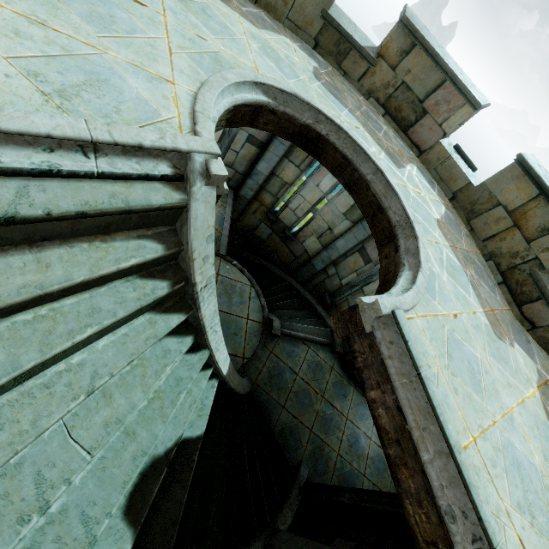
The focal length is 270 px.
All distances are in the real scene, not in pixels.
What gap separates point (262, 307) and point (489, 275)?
16.8 ft

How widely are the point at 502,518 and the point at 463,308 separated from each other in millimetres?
2391

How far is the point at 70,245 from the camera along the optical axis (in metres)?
1.90

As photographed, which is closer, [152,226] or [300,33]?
[152,226]

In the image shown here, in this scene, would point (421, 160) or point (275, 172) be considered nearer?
point (421, 160)

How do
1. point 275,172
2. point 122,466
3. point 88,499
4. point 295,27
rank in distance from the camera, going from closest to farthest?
point 88,499, point 122,466, point 295,27, point 275,172

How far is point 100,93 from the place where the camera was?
6.75 feet

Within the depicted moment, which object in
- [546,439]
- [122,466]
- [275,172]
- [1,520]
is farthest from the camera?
[275,172]

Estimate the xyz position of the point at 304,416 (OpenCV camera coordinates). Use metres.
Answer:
(0.73, 3.51, 6.79)

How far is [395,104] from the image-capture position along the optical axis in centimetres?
632

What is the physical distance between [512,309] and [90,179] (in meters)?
6.64

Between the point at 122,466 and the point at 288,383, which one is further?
the point at 288,383

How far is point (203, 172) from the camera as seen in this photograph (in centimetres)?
230

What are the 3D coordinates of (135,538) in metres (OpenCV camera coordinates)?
(-1.21, 2.29, 2.39)

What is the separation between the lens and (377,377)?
2.79 m

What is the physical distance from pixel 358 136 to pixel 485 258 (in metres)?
3.65

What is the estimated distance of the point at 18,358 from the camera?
5.53 feet

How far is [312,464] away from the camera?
6.34 m

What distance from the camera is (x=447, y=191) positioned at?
634 centimetres

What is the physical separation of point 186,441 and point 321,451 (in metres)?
4.69

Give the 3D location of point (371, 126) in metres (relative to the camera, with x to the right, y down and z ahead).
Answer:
(1.98, -3.04, 5.64)

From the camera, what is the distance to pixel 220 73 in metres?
3.08

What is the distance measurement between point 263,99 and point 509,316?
217 inches
